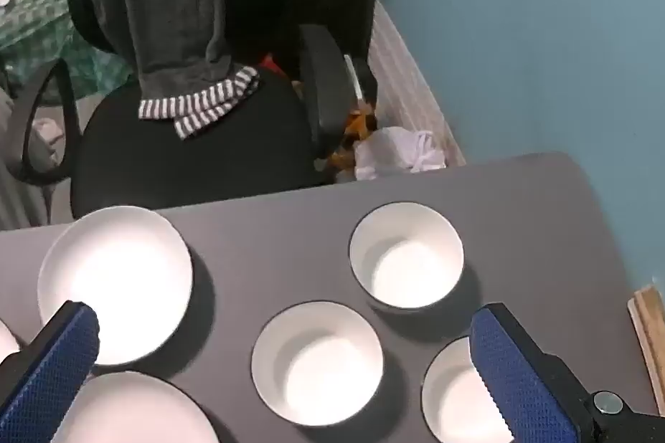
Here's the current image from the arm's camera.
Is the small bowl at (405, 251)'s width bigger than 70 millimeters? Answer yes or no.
yes
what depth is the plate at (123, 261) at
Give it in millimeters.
439 millimeters
